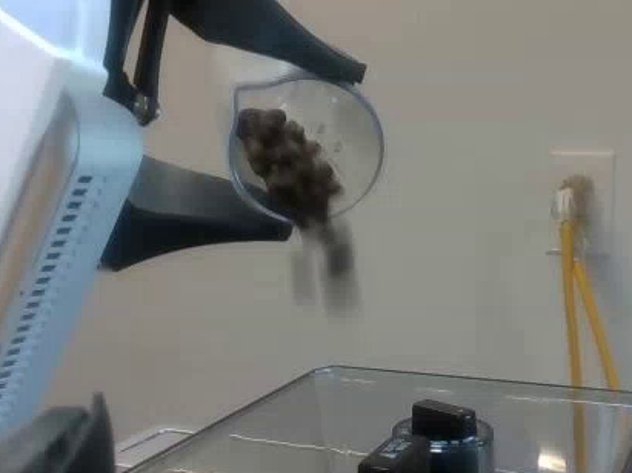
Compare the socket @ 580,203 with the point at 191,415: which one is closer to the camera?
the socket @ 580,203
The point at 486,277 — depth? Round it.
Roughly 106cm.
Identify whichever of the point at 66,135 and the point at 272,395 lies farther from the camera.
I'd go with the point at 272,395.
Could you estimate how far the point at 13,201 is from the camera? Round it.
I'd say 19cm.
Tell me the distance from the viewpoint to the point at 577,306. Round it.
I'd say 101cm.
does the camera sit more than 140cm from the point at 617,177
no
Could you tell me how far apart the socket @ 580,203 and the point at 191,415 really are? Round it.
About 61cm.
